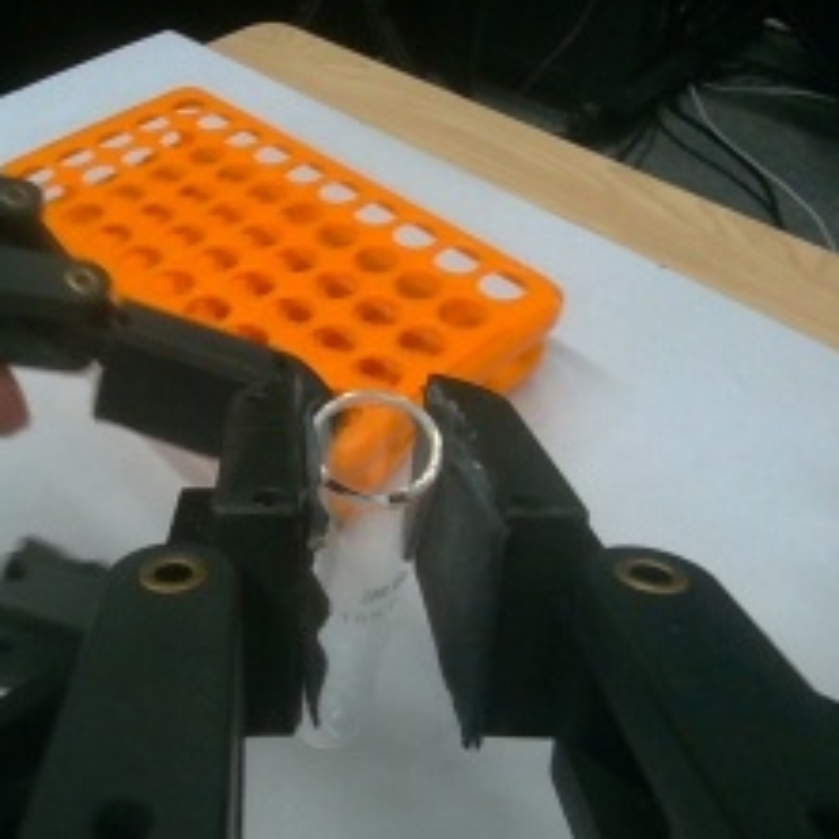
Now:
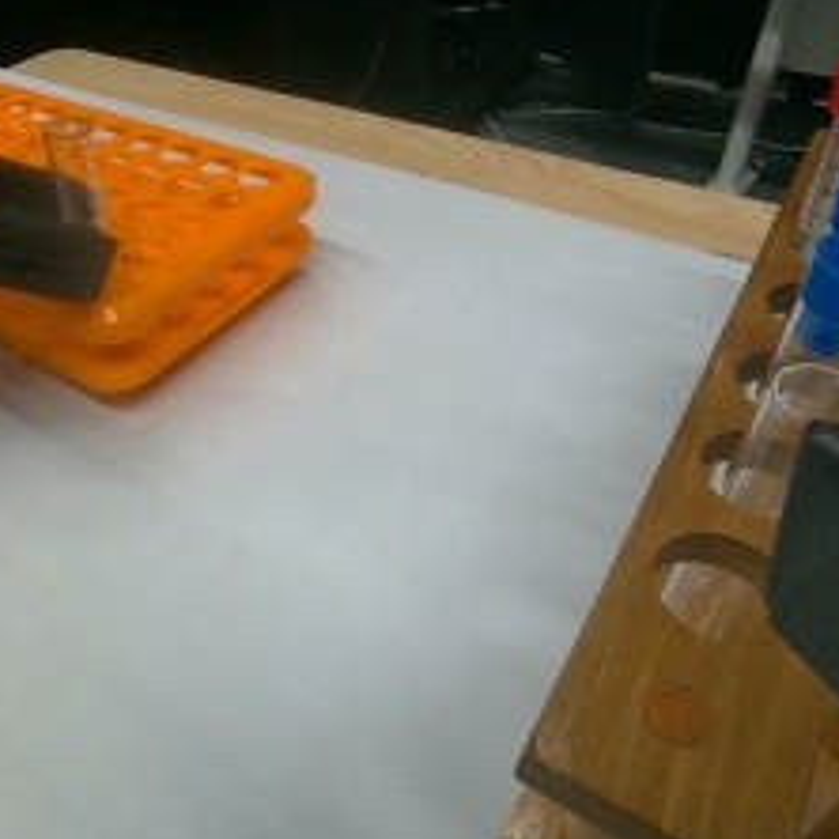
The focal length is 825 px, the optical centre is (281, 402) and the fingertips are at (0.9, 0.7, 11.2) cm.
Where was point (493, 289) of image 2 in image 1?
[738, 439]
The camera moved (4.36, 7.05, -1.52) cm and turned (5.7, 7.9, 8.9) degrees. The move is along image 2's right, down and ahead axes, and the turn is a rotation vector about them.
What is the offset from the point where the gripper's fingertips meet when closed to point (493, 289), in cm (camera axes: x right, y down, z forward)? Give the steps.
Match in image 1: (738, 439)
Lens distortion: small
Corrected for the turn = (738, 439) rotated by (-5.7, -7.9, -8.9) degrees = (608, 458)
Disparity in y = 458 − 289 = 169 px
Pixels from centre = 458 − 402 = 56 px
Depth = (focal length × move down − pixels from centre × move ahead) / disparity = (825 × 7.05 − 56 × (-1.52)) / 169 = (5816.25 − (-85.12)) / 169 = 5901.37 / 169 = 34.9 cm
Right of the camera = (x − centre x) × depth / focal length = (493 − 281) × 34.9 / 825 = 9.0 cm
Down from the camera = (y − centre y) × depth / focal length = (289 − 402) × 34.9 / 825 = -4.8 cm
From the fingertips = (right, down, depth) − fingertips = (9.0, -4.8, 34.9) − (0.9, 0.7, 11.2) = (8.1, -5.5, 23.7) cm
Is that point where the fingertips would close? no
